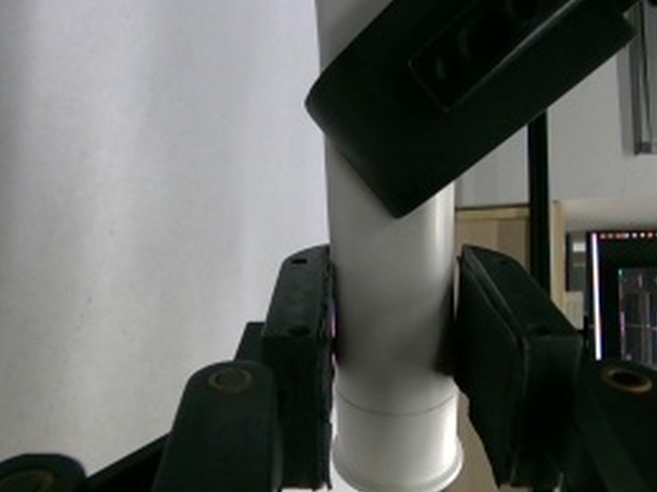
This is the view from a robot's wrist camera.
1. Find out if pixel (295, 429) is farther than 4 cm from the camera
Yep
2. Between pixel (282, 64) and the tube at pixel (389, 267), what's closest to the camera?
tube at pixel (389, 267)
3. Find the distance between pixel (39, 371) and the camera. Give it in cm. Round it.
13
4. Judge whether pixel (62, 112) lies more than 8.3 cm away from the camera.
Yep
